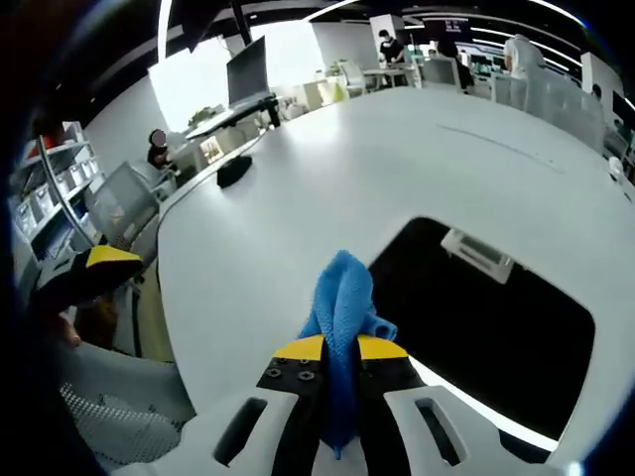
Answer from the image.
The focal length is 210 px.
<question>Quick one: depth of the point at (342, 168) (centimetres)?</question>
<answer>Maybe 28.8 cm.</answer>
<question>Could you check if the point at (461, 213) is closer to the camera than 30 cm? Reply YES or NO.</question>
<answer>YES</answer>
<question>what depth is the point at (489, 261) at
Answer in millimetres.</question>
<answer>135 mm, roughly.</answer>
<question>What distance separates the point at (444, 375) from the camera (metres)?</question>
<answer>The depth is 0.095 m.</answer>
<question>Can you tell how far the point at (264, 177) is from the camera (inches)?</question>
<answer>13.0 in or so.</answer>
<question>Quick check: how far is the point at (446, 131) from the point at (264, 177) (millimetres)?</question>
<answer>I'd say 360 mm.</answer>
